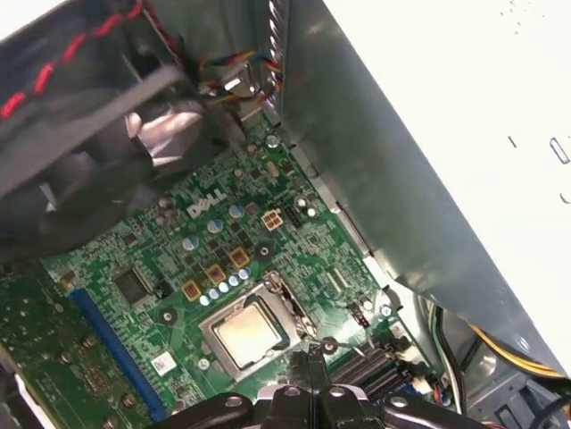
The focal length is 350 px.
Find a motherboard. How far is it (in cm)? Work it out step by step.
Position in the image: (238, 272)
Opposite edges: (113, 400), (351, 239)
Size in the image = √((351 - 113)² + (400 - 239)²) = 287 px
Physical size ≈ 16.9 cm
Depth = focal length · physical size / size in the image = 350 · 16.9 / 287 = 20.6 cm
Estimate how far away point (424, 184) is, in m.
0.100
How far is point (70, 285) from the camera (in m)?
0.224
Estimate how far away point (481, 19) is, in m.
0.088
